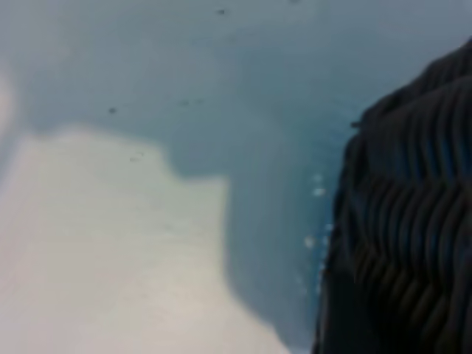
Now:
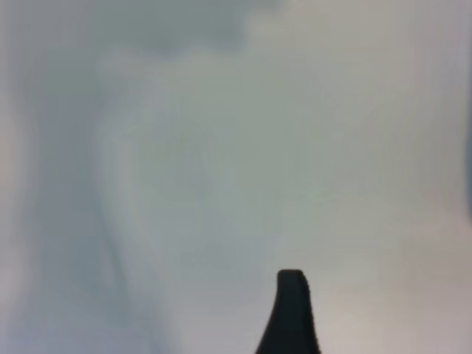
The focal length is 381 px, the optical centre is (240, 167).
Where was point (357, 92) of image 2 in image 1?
out of view
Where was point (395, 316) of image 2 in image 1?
out of view
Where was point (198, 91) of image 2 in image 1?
out of view
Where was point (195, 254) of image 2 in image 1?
out of view
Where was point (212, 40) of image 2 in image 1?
out of view
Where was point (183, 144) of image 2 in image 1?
out of view
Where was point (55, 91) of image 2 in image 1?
out of view
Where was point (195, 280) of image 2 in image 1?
out of view
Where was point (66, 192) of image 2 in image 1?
out of view
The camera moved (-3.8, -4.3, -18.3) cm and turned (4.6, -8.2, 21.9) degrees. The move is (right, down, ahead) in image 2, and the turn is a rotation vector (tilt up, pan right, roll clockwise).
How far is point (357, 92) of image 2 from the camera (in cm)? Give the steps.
Same point in image 1: out of view, so can't triangulate
Estimated depth ≈ 31.8 cm
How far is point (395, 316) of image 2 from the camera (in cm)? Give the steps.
Same point in image 1: out of view, so can't triangulate
Estimated depth ≈ 34.7 cm
